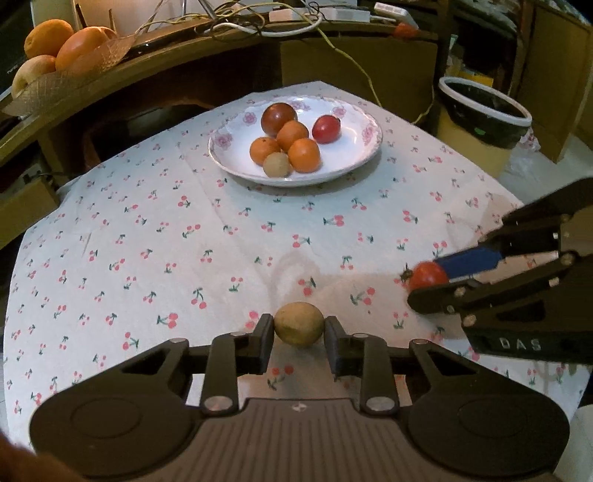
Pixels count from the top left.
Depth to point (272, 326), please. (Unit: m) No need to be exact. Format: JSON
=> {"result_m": 0.14}
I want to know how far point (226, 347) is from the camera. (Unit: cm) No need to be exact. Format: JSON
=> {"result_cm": 9}
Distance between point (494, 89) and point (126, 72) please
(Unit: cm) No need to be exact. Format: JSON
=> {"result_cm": 127}
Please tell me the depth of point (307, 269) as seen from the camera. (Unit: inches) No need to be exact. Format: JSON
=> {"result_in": 8}
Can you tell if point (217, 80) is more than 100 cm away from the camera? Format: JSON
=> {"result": false}
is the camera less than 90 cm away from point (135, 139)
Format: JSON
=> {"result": true}
